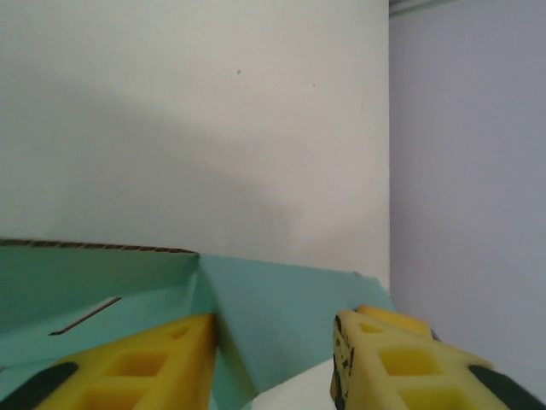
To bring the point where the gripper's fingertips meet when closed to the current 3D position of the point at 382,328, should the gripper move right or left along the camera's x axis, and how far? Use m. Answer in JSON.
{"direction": "right", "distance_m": 0.025}

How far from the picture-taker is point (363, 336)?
0.075m

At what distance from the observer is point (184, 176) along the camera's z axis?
0.211m

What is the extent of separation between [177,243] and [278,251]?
120 millimetres

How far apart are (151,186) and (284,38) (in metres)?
0.203

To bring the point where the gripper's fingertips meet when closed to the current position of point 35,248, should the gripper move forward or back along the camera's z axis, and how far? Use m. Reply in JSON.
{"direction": "forward", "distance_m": 0.045}

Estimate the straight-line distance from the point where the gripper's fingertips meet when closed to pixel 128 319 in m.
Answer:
0.109

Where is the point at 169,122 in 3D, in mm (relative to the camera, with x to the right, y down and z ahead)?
(-60, -49, 200)

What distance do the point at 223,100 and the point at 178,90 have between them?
0.042 meters

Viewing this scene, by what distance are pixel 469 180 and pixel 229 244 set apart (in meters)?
0.499

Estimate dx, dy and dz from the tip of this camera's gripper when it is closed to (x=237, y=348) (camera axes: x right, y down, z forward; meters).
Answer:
(-0.010, 0.002, -0.007)

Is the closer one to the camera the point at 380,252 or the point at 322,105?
the point at 322,105

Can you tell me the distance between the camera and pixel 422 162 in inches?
24.26

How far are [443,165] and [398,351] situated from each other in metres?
0.605

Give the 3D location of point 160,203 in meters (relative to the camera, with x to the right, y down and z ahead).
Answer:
(-0.064, -0.001, 0.196)

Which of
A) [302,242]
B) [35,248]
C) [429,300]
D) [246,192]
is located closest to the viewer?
[35,248]

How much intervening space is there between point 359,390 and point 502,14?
68.3 centimetres

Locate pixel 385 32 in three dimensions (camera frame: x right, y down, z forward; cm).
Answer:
(20.5, -30.8, 59.1)

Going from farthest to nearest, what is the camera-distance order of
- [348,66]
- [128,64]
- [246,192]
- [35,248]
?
[348,66]
[246,192]
[128,64]
[35,248]

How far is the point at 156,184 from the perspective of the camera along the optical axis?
193 mm

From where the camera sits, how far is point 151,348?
72 millimetres

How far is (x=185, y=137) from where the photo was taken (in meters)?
0.211

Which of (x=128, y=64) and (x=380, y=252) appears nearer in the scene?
(x=128, y=64)

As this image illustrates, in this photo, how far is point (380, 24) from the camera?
0.565 m

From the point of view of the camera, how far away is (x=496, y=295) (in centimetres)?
55.5

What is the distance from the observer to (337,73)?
0.415 metres

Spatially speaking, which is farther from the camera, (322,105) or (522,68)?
(522,68)
